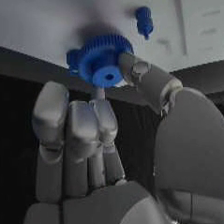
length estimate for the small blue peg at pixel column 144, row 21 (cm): 2.3
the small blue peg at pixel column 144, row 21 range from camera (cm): 9.1
